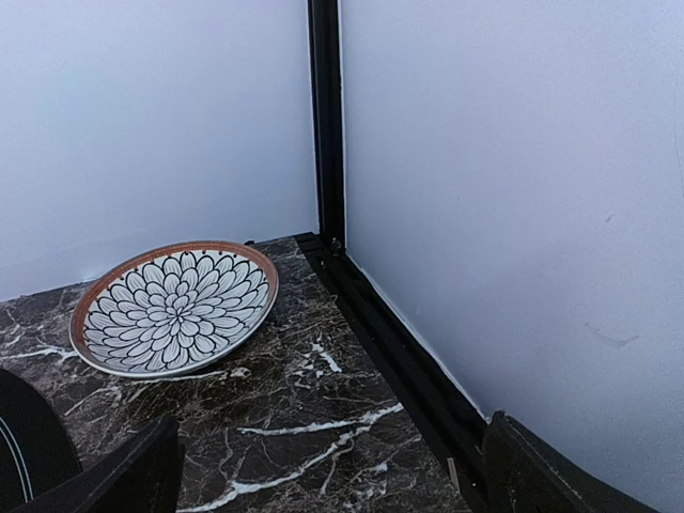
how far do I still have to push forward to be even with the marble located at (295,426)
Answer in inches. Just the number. 3.9
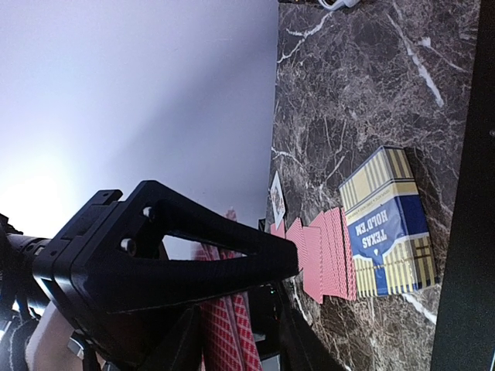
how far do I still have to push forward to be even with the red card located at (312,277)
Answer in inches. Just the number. 6.4
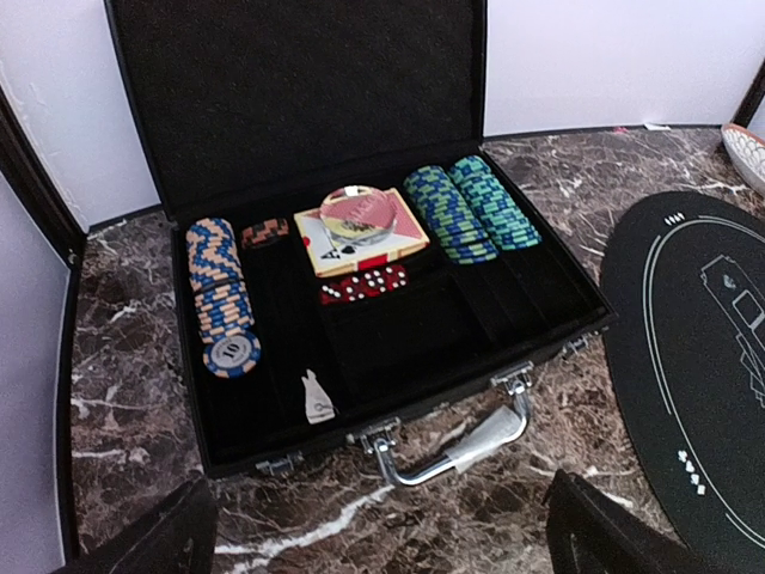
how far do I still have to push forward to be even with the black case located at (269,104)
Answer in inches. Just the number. 10.2
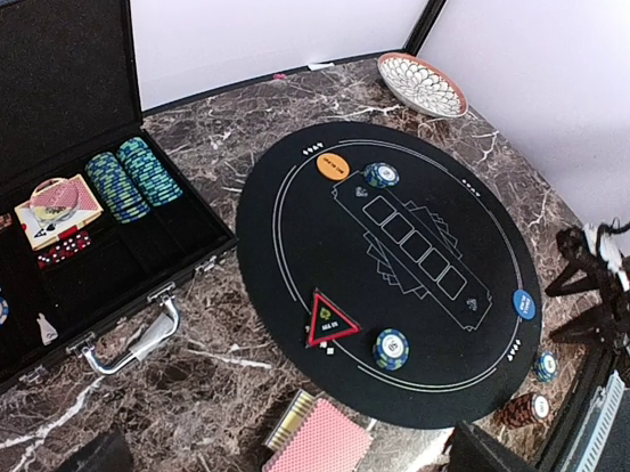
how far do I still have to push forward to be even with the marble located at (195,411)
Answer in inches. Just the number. 7.4
